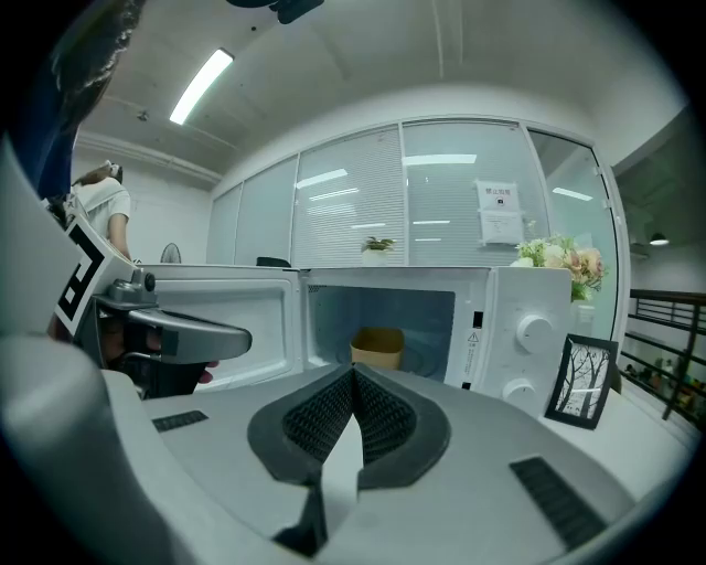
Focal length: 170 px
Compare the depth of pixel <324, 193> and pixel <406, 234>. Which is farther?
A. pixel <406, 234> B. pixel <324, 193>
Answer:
B
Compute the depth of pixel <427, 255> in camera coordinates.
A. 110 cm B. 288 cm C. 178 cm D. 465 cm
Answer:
A
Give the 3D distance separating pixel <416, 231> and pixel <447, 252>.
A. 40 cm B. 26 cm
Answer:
B
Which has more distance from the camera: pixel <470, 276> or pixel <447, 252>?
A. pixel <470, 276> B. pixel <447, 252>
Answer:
B
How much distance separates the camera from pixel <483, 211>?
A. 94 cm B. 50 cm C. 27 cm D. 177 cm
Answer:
A
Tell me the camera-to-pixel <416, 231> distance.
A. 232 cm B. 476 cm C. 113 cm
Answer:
C
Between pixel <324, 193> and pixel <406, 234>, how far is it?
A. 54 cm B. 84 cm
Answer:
B
